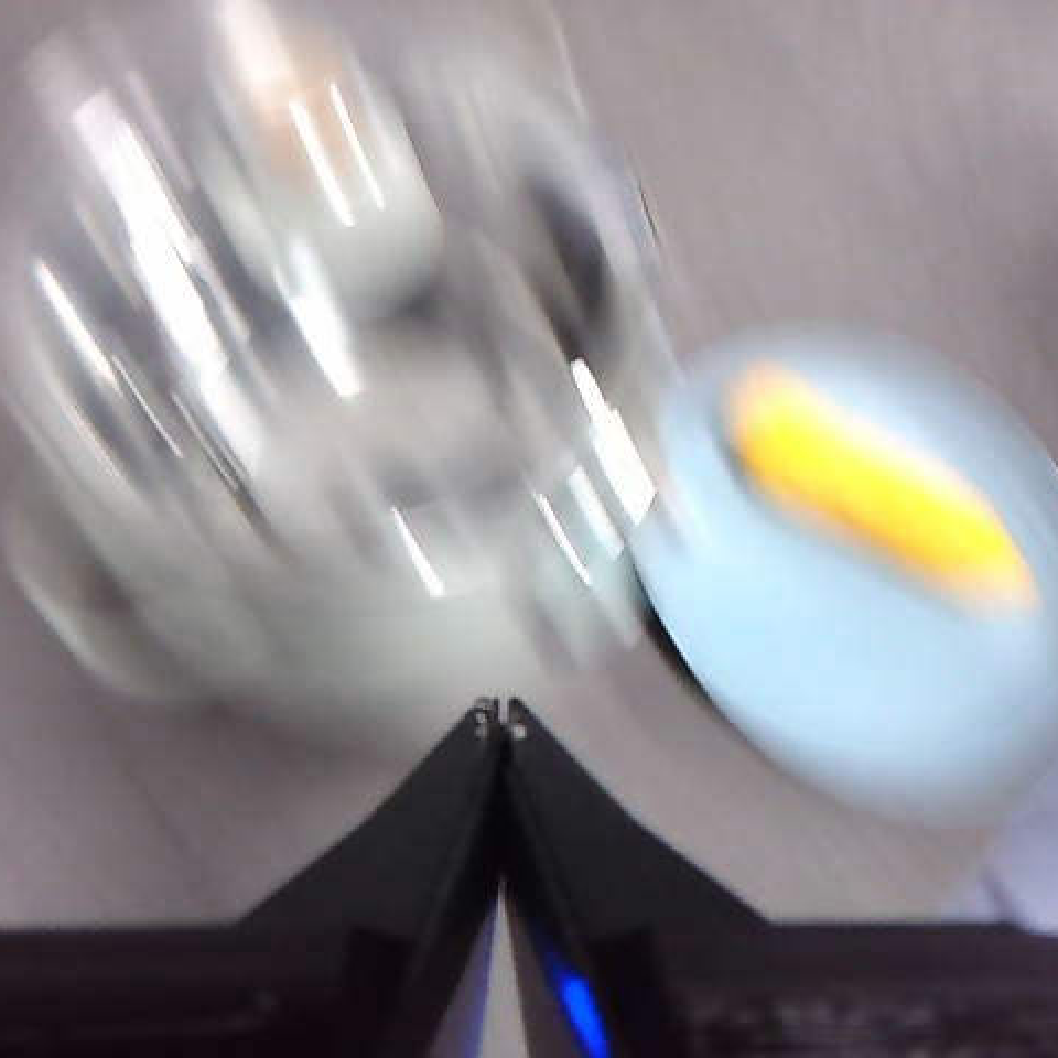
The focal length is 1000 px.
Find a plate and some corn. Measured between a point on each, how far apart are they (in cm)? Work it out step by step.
Plate: pixel (836, 664), depth ≈ 43.5 cm
Corn: pixel (878, 492), depth ≈ 45.2 cm
Difference across the image ≈ 7.9 cm
Depth difference = 45.2 - 43.5 = 1.7 cm
Total distance = √(difference across the image² + depth difference²) = √(7.9² + 1.7²) = 8.1 cm
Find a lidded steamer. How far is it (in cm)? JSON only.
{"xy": [309, 422], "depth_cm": 47.7}
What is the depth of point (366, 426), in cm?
48.0
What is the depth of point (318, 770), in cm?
42.6
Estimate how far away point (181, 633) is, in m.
0.338
